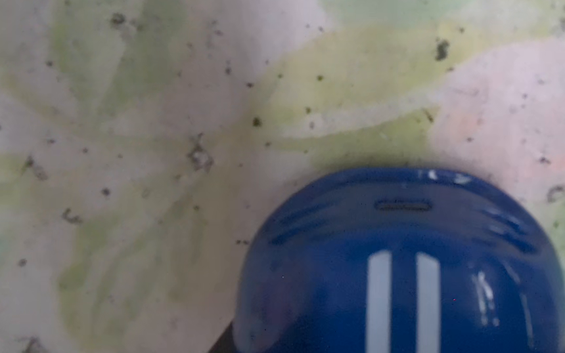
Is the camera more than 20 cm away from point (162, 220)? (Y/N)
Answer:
N.
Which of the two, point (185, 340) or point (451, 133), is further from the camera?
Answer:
Point (185, 340).
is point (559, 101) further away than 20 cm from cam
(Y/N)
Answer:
N.
